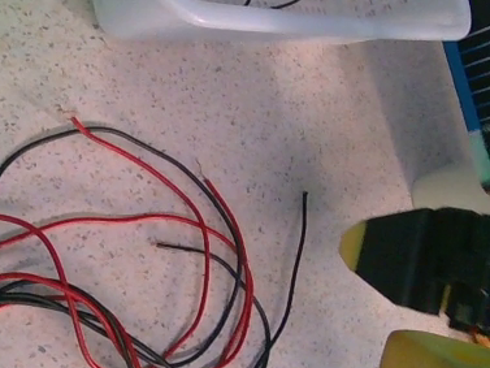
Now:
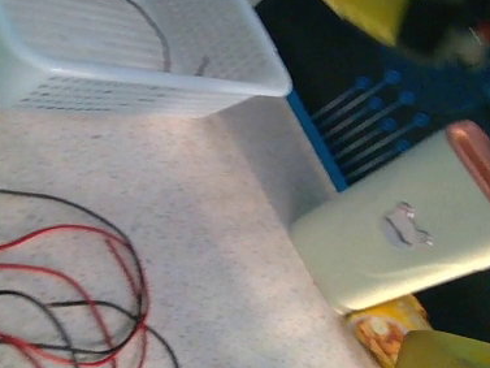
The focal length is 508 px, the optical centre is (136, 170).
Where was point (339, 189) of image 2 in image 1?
[472, 133]
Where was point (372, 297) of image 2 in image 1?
out of view
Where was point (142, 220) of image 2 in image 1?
[258, 178]
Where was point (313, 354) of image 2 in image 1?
hidden
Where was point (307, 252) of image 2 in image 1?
hidden
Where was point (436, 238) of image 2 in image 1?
out of view
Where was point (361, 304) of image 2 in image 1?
hidden
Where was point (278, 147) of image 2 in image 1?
[417, 81]
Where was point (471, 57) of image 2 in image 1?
out of view
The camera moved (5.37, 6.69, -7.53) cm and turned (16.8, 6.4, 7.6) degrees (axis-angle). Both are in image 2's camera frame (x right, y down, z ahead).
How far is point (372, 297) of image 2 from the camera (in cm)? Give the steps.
Match in image 1: out of view, so can't triangulate
Depth ≈ 53.2 cm
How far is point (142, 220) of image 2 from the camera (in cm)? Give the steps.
Match in image 1: (258, 178)
Lens distortion: small
Without the rotation = (258, 178) rotated by (-16.8, -6.4, -7.6) degrees = (213, 317)
Shift in y = 317 - 220 = 97 px
Pixels from centre = 317 - 170 = 147 px
Depth = (focal length × move down - pixels from centre × move ahead) / shift = (508 × 6.69 - 147 × (-7.53)) / 97 = (3398.52 - (-1106.91)) / 97 = 4505.43 / 97 = 46.4 cm
